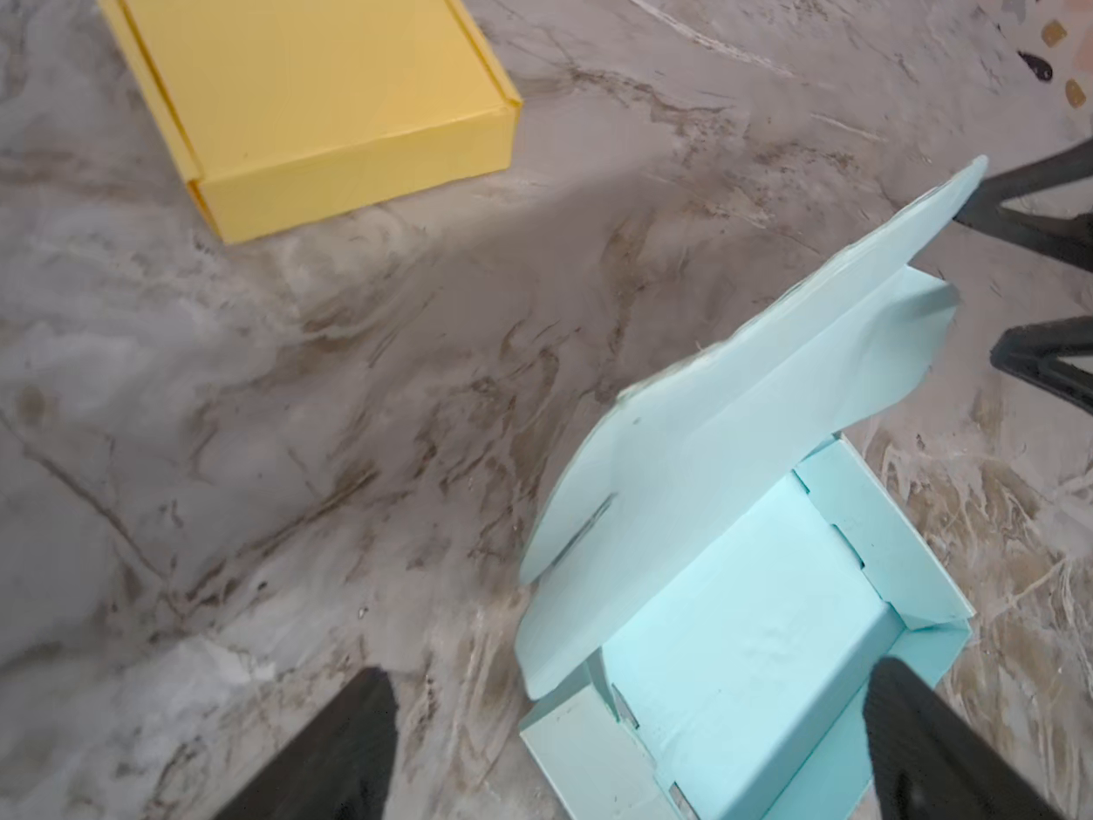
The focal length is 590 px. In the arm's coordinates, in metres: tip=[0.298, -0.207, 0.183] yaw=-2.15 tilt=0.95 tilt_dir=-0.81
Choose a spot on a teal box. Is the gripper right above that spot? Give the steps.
Teal box: at (728, 567)
Going straight down, the gripper lands at: (496, 688)
Offset right in the picture ≈ 0.110 m
Offset up in the picture ≈ 0.048 m
Picture right, in the arm's axes = (cos(yaw), sin(yaw)) = (cos(-2.15), sin(-2.15)) = (-0.547, -0.837)
Picture up, in the arm's axes = (-sin(yaw), cos(yaw)) = (0.837, -0.547)
Move = offset right × picture right + offset up × picture up = 0.110 × (-0.547, -0.837) + 0.048 × (0.837, -0.547) = (-0.020, -0.118) m
Target = tip + move = (0.298, -0.207) + (-0.020, -0.118) = (0.278, -0.325) m
Distance to move = √((-0.020)² + (-0.118)²) = 0.120 m
Lined up (within 0.02 m)? 0.120 ≥ 0.02, so no
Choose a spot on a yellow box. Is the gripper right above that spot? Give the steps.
Yellow box: at (327, 87)
Going straight down, the gripper lands at: (496, 688)
Offset right in the picture ≈ -0.101 m
Offset up in the picture ≈ 0.234 m
Picture right, in the arm's axes = (cos(yaw), sin(yaw)) = (cos(-2.15), sin(-2.15)) = (-0.547, -0.837)
Picture up, in the arm's axes = (-sin(yaw), cos(yaw)) = (0.837, -0.547)
Move = offset right × picture right + offset up × picture up = -0.101 × (-0.547, -0.837) + 0.234 × (0.837, -0.547) = (0.251, -0.043) m
Target = tip + move = (0.298, -0.207) + (0.251, -0.043) = (0.549, -0.250) m
Distance to move = √(0.251² + (-0.043)²) = 0.255 m
Lined up (within 0.02 m)? 0.255 ≥ 0.02, so no
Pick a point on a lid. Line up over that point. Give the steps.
Lid: at (769, 411)
Going straight down, the gripper lands at: (496, 688)
Offset right in the picture ≈ 0.068 m
Offset up in the picture ≈ 0.075 m
Picture right, in the arm's axes = (cos(yaw), sin(yaw)) = (cos(-2.15), sin(-2.15)) = (-0.547, -0.837)
Picture up, in the arm's axes = (-sin(yaw), cos(yaw)) = (0.837, -0.547)
Move = offset right × picture right + offset up × picture up = 0.068 × (-0.547, -0.837) + 0.075 × (0.837, -0.547) = (0.026, -0.098) m
Target = tip + move = (0.298, -0.207) + (0.026, -0.098) = (0.324, -0.305) m
Distance to move = √(0.026² + (-0.098)²) = 0.101 m
Lined up before moving (within 0.02 m)? 0.101 ≥ 0.02, so no
